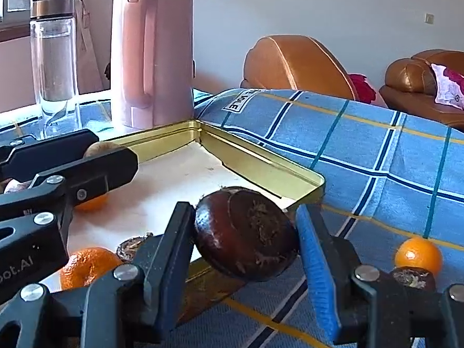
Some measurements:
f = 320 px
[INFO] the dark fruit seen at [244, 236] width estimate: 38mm
